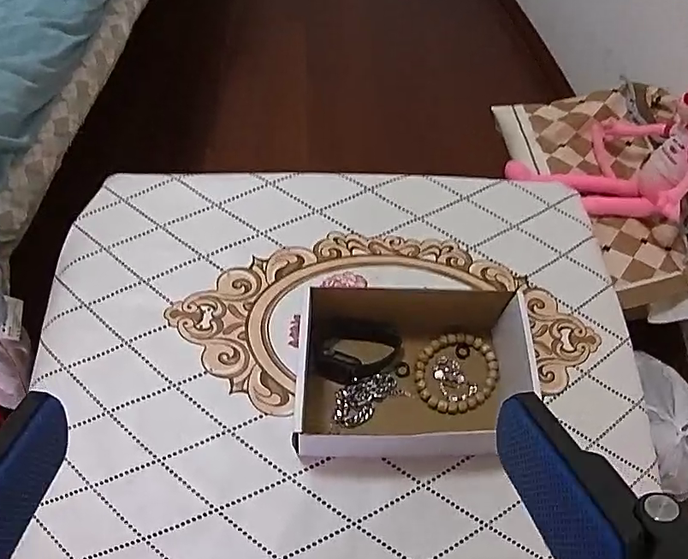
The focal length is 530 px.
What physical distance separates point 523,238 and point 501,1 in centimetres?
161.1

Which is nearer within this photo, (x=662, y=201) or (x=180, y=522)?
(x=180, y=522)

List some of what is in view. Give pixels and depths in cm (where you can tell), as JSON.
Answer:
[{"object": "box", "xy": [395, 443], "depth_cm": 36.7}, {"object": "silver chain", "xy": [365, 400]}, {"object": "black band", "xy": [358, 351]}, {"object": "bead bracelet", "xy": [457, 374]}]

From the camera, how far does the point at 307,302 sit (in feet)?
1.332

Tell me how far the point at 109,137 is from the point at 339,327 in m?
1.053

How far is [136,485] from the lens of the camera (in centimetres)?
38.2

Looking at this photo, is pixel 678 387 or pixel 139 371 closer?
pixel 139 371

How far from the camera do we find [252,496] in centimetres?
38.9

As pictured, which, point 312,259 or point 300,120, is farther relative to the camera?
point 300,120

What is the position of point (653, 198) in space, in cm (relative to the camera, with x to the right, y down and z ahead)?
(57.5, -13.6, 84.0)

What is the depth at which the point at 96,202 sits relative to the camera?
539 millimetres

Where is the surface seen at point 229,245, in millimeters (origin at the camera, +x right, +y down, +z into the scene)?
(-114, -34, 519)

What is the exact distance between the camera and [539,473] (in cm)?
9.8

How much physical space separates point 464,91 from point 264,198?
1.068 metres

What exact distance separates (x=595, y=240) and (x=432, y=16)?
4.596 feet

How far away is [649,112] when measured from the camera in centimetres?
91.3

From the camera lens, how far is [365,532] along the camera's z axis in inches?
14.95

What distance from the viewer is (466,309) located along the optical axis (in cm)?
44.4
